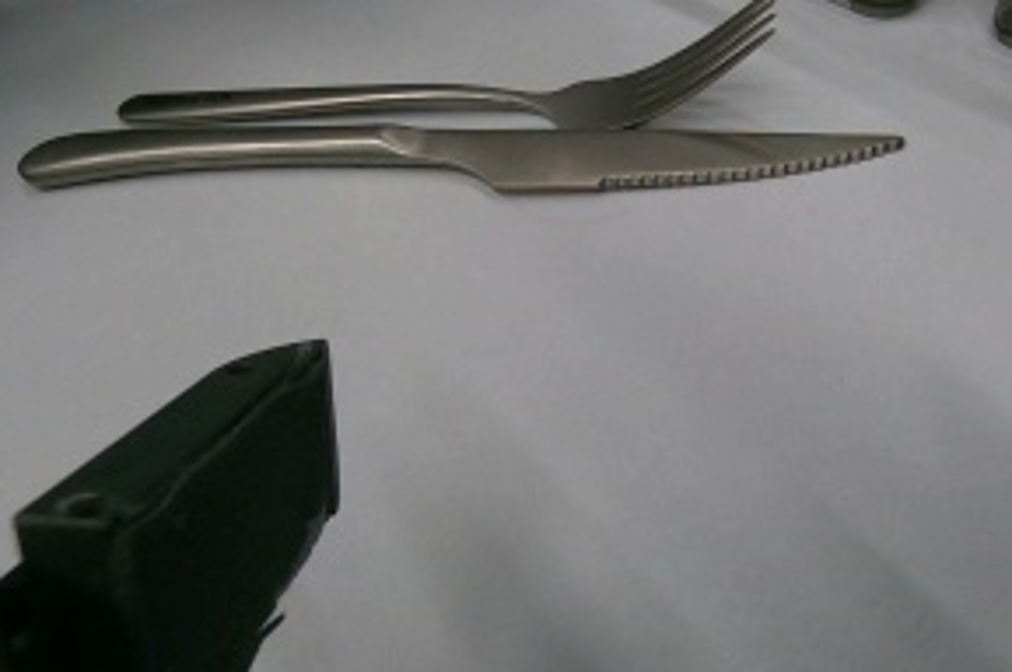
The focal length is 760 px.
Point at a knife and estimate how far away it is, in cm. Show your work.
Position in the image: (523, 162)
Edges: (26, 155), (852, 162)
Span in pixels = sqrt((852 - 26)^2 + (162 - 155)^2) = 826 px
True span: about 22.0 cm
Distance = focal length * true span / span in pixels = 760 * 22.0 / 826 = 20.2 cm
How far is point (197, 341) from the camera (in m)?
0.166
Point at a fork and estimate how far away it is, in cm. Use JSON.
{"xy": [600, 103], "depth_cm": 19.7}
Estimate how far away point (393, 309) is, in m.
0.165
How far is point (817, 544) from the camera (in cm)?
12.2
